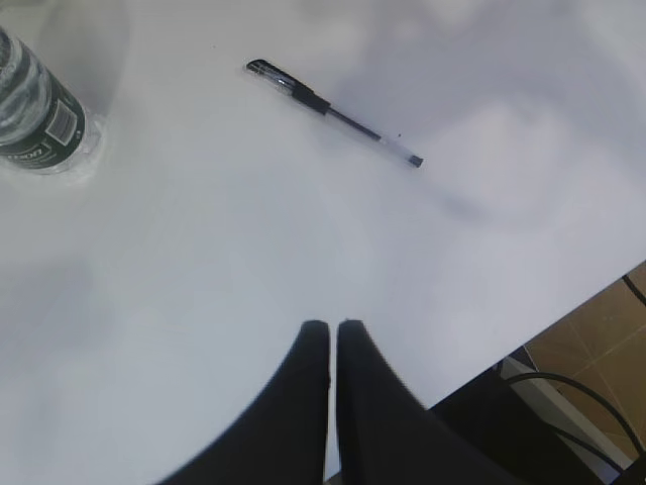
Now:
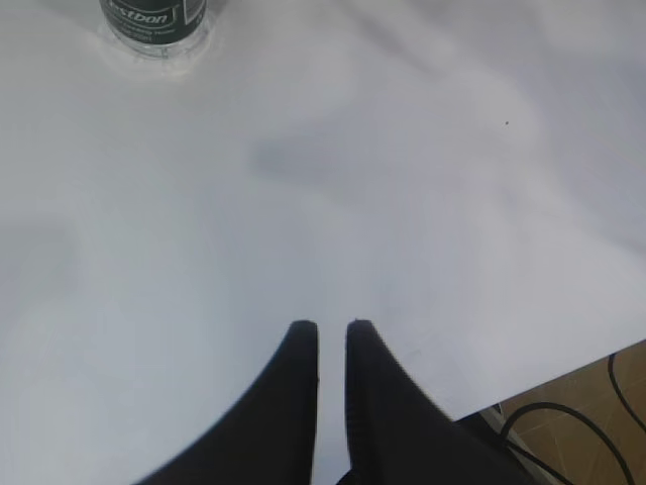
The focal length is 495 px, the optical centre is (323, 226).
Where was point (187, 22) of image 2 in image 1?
[65, 144]
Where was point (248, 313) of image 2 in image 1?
[195, 374]
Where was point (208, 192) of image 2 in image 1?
[134, 277]
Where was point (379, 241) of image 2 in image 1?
[301, 279]
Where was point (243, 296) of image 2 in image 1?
[187, 360]
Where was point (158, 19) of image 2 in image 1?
[35, 153]
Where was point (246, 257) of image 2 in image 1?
[182, 325]
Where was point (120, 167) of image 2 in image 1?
[52, 276]
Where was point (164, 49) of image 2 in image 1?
[59, 166]
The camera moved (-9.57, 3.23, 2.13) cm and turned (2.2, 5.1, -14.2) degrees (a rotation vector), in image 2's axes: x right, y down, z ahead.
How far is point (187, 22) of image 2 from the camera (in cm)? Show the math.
In image 1: (65, 144)
Lens distortion: small
Without the rotation = (65, 144) rotated by (-2.2, -5.1, 14.2) degrees = (37, 91)
Disparity in x = 37 - 187 = -150 px
Pixels from centre = 37 - 323 = -286 px
Depth = (focal length * move right - pixels from centre * move ahead) / disparity = (495 * (-9.57) - (-286) * 2.13) / (-150) = (-4737.15 - (-609.18)) / (-150) = -4127.97 / (-150) = 27.5 cm
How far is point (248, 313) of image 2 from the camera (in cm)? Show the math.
In image 1: (195, 374)
Lens distortion: small
Without the rotation = (195, 374) rotated by (-2.2, -5.1, 14.2) degrees = (109, 356)
Disparity in x = 109 - 248 = -139 px
Pixels from centre = 109 - 323 = -214 px
Depth = (focal length * move right - pixels from centre * move ahead) / disparity = (495 * (-9.57) - (-214) * 2.13) / (-139) = (-4737.15 - (-455.82)) / (-139) = -4281.33 / (-139) = 30.8 cm
